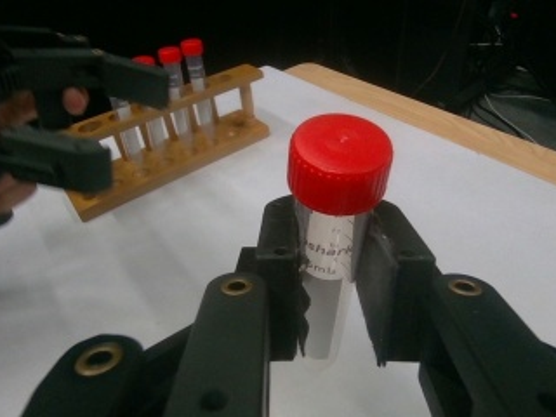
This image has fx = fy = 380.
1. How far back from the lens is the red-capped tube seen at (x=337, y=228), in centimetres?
7.1 cm.
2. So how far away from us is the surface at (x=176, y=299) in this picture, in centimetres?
31.0 cm.
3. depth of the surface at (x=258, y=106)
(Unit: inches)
21.8 in.
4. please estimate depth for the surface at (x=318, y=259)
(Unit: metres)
0.079 m.
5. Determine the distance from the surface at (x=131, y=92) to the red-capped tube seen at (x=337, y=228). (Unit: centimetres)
20.9 cm.
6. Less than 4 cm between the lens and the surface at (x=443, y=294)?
No.
